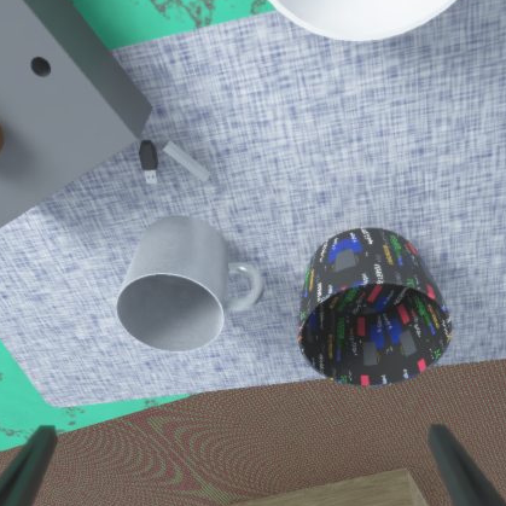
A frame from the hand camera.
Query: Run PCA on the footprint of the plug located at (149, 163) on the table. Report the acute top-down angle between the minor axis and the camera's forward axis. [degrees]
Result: 88
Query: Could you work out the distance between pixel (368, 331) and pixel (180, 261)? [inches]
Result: 7
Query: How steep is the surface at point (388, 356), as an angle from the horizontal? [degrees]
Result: 85
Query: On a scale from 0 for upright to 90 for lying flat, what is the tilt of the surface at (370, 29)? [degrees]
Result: 13
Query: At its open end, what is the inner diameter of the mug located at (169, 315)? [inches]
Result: 3
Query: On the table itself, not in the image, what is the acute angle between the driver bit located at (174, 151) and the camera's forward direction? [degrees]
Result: 51
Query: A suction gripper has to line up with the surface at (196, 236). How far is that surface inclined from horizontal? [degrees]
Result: 88
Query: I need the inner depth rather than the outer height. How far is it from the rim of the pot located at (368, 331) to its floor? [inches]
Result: 3
